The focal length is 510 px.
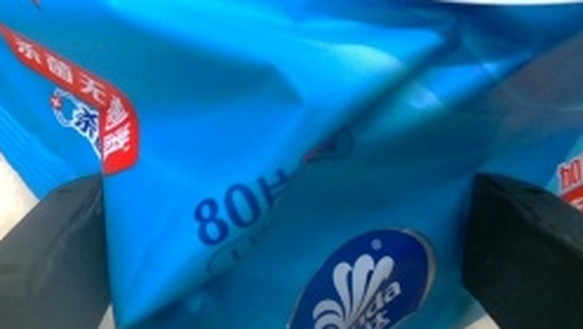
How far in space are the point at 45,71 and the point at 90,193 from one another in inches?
1.08

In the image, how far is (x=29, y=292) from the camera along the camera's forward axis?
0.060 m

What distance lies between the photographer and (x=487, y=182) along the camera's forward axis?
8.8 centimetres

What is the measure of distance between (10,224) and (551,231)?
122mm

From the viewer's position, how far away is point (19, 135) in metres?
0.104

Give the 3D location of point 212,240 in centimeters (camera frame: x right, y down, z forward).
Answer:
(-1.0, 1.0, 6.7)

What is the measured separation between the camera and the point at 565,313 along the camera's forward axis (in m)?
0.073

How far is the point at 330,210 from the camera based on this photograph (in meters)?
0.074

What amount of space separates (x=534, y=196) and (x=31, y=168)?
9.5 cm

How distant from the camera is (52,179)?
9.9cm

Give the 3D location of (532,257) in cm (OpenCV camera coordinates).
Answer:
(3.5, 1.4, 7.8)

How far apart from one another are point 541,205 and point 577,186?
28mm

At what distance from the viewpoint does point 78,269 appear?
7.2cm

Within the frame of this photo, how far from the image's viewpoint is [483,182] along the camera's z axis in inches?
3.48

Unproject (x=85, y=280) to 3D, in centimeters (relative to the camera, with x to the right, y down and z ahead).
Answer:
(-3.1, 1.8, 7.5)

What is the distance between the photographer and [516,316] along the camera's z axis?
3.26 inches

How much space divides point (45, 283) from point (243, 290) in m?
0.026

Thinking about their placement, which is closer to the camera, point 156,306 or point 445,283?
point 156,306

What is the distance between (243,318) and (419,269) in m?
0.033
